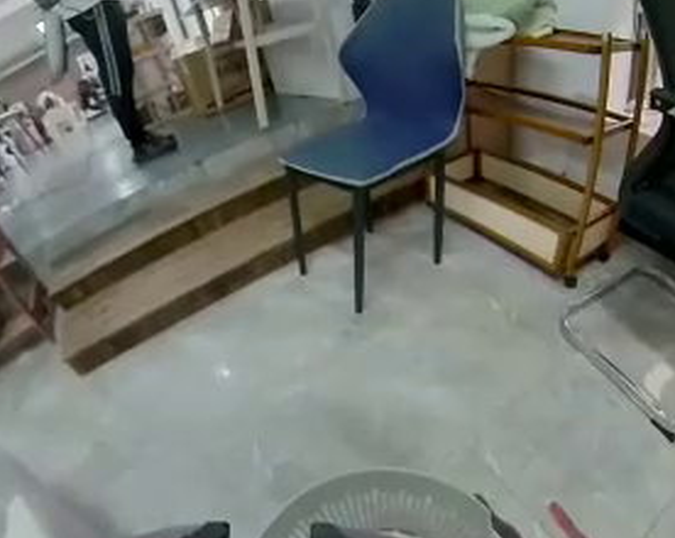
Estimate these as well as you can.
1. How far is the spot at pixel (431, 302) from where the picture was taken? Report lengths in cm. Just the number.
110.4
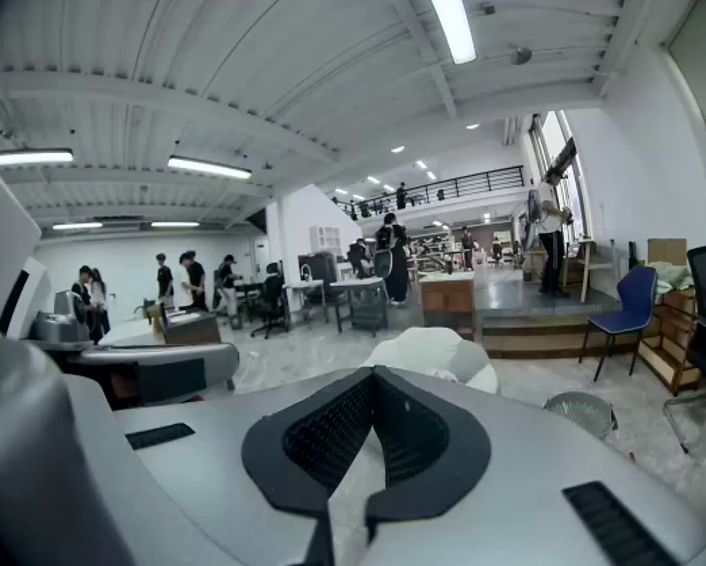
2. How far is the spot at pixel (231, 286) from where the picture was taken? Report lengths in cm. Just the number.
408.9
